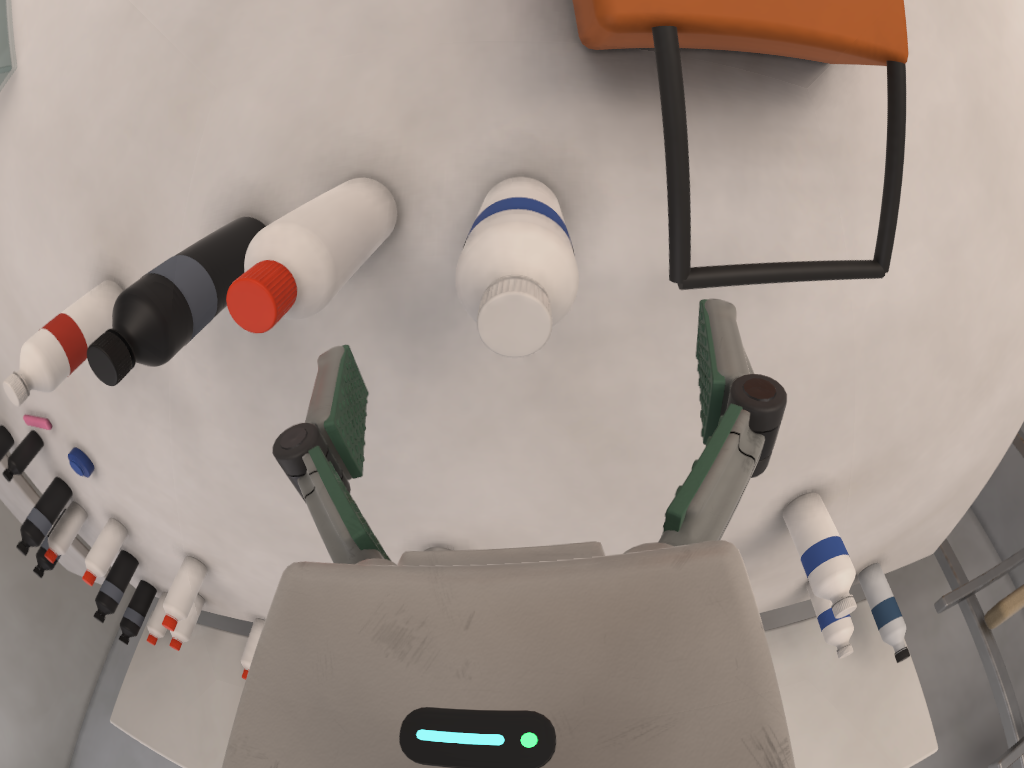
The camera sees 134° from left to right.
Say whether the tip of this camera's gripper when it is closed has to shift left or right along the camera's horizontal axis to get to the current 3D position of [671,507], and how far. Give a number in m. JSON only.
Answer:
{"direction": "right", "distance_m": 0.027}

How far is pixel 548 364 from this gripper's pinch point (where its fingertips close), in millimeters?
216

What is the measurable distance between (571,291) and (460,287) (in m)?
0.049

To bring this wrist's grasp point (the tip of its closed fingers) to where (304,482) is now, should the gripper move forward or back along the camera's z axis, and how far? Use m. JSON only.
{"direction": "back", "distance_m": 0.047}

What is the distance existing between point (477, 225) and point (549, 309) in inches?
2.76

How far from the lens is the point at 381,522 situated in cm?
52.2

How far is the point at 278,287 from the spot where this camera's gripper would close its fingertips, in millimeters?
111

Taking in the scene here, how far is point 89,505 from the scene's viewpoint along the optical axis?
24.52 inches

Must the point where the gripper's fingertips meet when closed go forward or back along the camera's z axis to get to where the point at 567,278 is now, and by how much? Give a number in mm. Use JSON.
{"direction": "forward", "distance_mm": 24}

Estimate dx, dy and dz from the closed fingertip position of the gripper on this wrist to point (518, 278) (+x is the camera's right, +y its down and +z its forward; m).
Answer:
(-0.001, -0.028, 0.005)

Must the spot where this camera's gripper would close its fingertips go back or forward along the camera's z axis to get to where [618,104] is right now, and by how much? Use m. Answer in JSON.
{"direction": "forward", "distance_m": 0.087}

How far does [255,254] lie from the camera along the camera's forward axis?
0.591 feet

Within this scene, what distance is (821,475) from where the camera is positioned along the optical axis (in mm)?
455

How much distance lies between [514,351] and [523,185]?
0.451 feet

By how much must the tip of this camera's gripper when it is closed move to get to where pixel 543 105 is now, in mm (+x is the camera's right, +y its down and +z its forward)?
(17, -172, 91)

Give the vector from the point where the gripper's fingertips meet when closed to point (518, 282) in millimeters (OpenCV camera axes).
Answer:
(-2, -25, 1)

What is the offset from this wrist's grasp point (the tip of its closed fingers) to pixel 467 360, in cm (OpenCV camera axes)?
(-4.2, -0.8, 21.4)

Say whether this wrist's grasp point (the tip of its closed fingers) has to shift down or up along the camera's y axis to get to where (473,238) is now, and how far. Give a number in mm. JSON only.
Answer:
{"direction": "up", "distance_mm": 50}

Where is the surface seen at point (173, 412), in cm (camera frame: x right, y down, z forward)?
(-42.0, 3.5, 42.8)

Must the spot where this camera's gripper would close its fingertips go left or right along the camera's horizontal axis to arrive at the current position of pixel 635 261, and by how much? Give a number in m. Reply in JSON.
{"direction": "right", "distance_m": 0.090}
